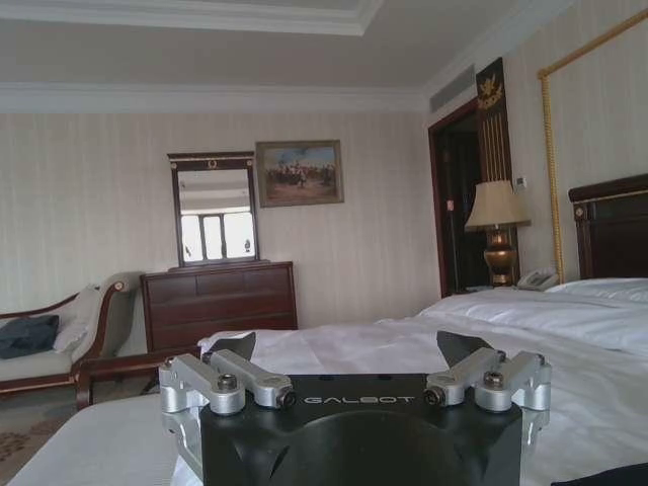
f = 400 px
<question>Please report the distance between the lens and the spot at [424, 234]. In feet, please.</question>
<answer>Close to 13.3 feet.</answer>
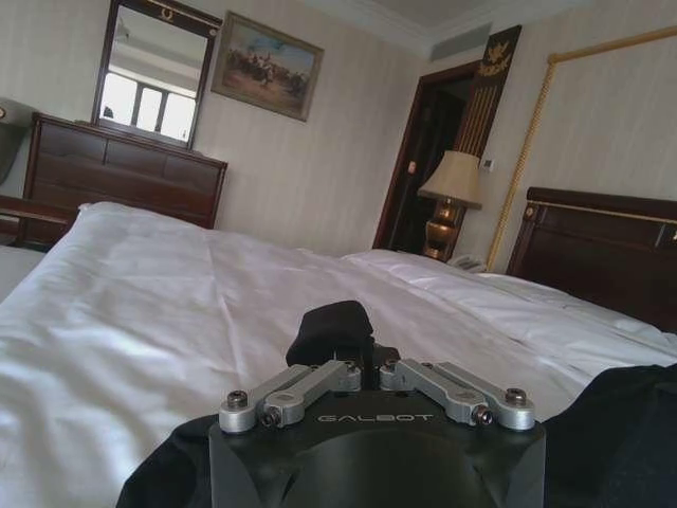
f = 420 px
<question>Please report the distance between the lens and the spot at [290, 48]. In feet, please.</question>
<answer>Close to 11.1 feet.</answer>
